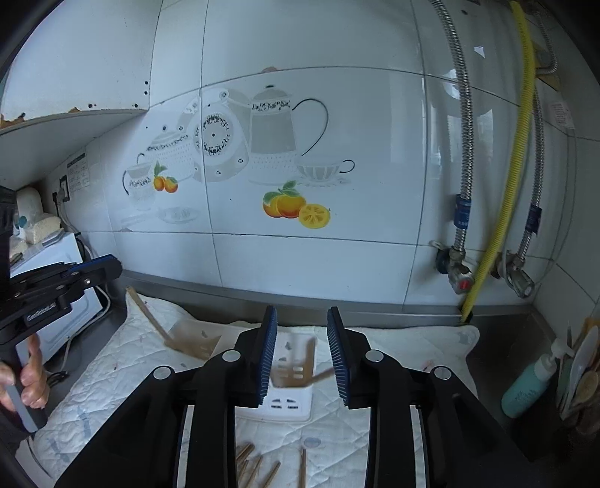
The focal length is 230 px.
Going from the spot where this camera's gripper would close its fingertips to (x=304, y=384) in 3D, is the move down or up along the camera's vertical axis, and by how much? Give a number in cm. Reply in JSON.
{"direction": "down", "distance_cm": 11.3}

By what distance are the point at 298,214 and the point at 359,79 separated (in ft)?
0.71

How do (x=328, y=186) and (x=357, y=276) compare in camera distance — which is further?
(x=357, y=276)

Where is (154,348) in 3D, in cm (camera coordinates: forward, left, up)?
(39.5, 31.0, -19.9)

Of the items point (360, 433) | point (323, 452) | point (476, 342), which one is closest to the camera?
point (323, 452)

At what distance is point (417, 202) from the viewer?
286 mm

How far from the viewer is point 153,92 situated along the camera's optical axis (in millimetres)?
278

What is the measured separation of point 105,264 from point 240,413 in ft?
0.91

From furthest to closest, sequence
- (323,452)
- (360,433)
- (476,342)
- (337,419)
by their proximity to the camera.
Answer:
(476,342), (337,419), (360,433), (323,452)

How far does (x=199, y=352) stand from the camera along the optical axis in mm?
279

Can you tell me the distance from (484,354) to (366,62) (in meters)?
0.56

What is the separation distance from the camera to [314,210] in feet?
1.06

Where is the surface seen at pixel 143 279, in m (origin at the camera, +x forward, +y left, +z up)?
(0.456, 0.368, -0.056)

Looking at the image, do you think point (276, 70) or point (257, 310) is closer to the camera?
point (276, 70)

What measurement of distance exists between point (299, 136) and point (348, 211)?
4.89 inches

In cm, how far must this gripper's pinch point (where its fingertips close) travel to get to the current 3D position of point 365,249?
23.1

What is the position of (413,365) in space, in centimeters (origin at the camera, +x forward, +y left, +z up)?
(34.8, -20.9, -20.0)

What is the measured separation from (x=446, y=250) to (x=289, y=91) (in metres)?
0.32

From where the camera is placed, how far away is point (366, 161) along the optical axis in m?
0.28

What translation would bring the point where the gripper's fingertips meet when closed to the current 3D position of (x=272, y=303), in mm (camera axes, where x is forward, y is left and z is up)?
(258, 47, -45)

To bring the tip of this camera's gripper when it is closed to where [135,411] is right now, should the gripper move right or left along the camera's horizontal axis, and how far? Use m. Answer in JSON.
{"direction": "left", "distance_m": 0.051}

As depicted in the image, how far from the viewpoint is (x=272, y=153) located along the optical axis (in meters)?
0.30

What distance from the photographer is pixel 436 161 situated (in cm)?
25.5

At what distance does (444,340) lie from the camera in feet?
1.07

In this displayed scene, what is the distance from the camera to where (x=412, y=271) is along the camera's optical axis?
331mm

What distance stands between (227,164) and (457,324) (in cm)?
46.2

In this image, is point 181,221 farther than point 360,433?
Yes
